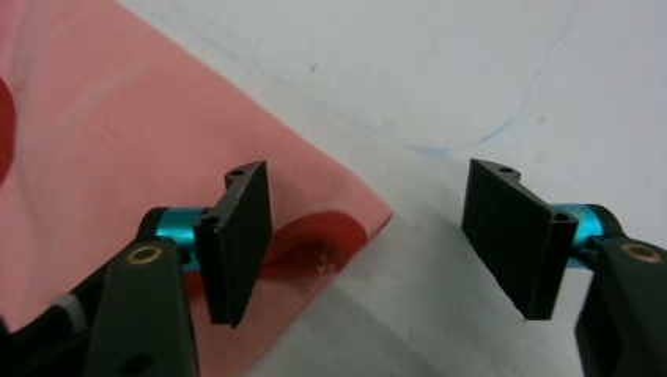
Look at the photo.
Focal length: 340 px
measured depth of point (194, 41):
15 cm
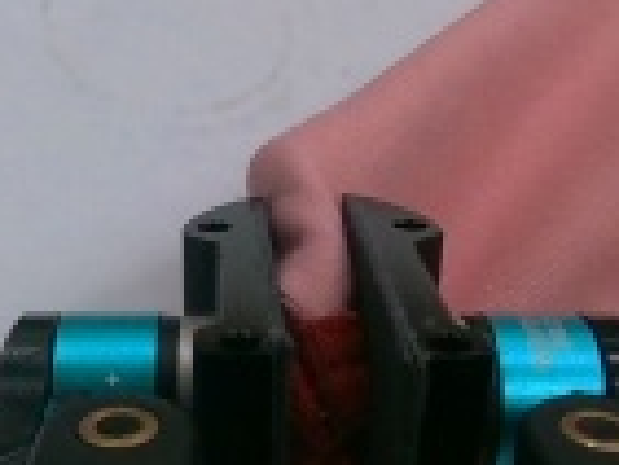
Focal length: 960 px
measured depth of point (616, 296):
17 cm
